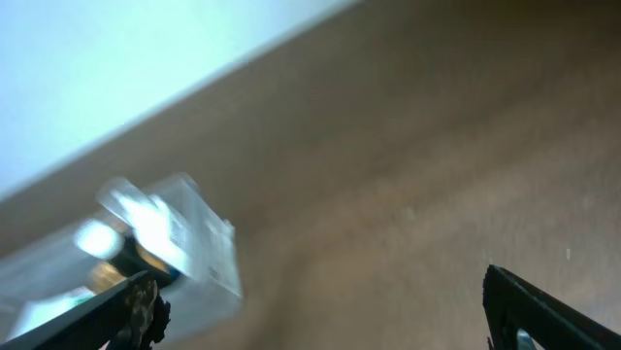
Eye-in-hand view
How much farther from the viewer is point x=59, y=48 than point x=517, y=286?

45.5 cm.

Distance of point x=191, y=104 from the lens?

62.3 cm.

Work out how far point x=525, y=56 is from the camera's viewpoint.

40.2 cm.

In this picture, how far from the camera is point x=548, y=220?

28.4 cm.

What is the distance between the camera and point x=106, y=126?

64.9 cm.

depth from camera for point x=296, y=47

61.1 cm.

